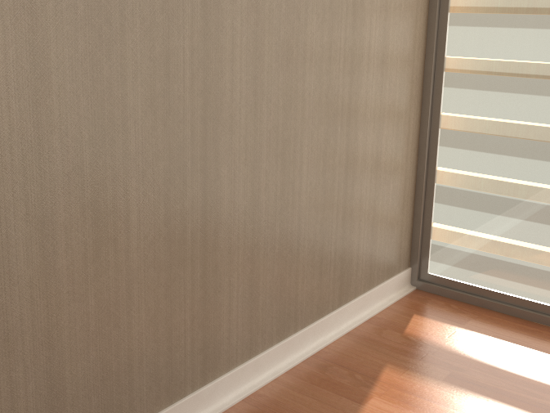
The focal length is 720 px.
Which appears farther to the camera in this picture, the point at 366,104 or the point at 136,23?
the point at 366,104

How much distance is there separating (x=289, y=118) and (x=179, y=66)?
2.31 feet

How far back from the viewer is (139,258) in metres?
2.45

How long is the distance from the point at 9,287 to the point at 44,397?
41 centimetres

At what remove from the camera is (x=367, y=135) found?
3.56 meters

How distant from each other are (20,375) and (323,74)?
1.76m

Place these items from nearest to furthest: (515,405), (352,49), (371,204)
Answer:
(515,405)
(352,49)
(371,204)

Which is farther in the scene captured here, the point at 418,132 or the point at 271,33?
the point at 418,132

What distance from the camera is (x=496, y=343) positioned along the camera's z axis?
3.61 metres

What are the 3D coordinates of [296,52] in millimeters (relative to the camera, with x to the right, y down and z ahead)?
(87, -629, 2955)

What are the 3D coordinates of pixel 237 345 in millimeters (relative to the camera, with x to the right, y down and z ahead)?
(-156, 571, 3008)

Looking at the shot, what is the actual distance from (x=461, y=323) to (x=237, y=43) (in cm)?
199

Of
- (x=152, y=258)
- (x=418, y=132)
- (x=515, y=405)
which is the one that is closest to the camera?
(x=152, y=258)

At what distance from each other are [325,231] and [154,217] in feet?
3.73

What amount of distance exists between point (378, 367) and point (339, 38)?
4.85 feet

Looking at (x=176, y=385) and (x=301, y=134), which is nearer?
(x=176, y=385)

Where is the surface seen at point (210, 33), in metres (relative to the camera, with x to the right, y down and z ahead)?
(-0.23, -0.61, 2.52)

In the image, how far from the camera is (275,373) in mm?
3218

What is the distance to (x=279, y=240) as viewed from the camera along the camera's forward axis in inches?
123

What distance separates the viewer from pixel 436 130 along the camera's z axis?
398 centimetres

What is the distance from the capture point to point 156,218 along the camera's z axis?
248cm

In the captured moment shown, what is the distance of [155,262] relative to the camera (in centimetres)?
252

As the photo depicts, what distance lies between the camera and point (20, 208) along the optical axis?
6.65 ft
